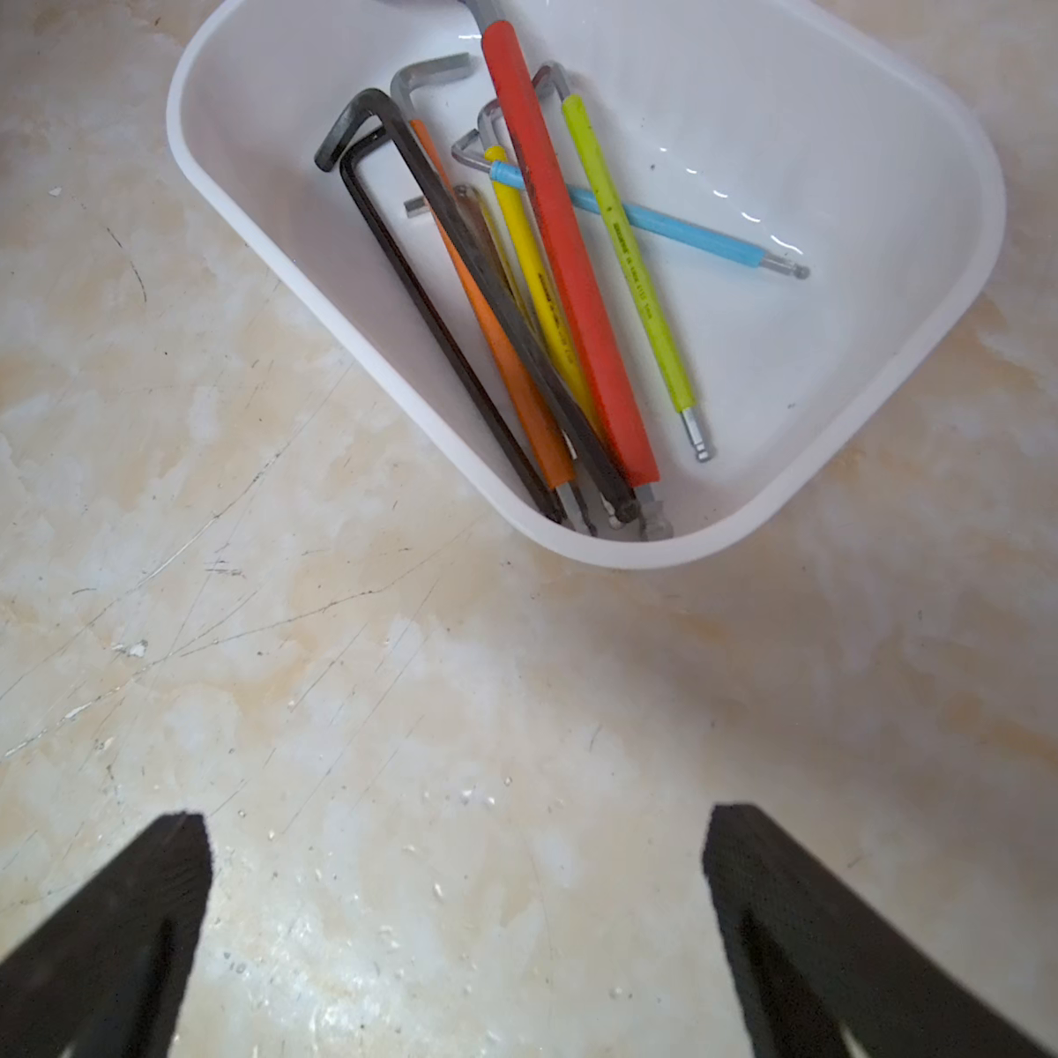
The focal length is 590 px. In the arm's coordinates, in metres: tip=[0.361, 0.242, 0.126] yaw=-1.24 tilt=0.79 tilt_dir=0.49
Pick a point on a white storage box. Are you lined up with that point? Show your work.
White storage box: at (238, 212)
Going straight down, the gripper lands at: (499, 791)
Offset right in the image ≈ -0.078 m
Offset up in the image ≈ 0.171 m
Image right, in the arm's axes = (cos(yaw), sin(yaw)) = (cos(-1.24), sin(-1.24)) = (0.325, -0.946)
Image up, in the arm's axes = (-sin(yaw), cos(yaw)) = (0.946, 0.325)
Move = offset right × image right + offset up × image up = -0.078 × (0.325, -0.946) + 0.171 × (0.946, 0.325) = (0.136, 0.129) m
Target = tip + move = (0.361, 0.242) + (0.136, 0.129) = (0.497, 0.371) m
Length of the move = √(0.136² + 0.129²) = 0.187 m
Lined up (within 0.02 m)? 0.187 ≥ 0.02, so no
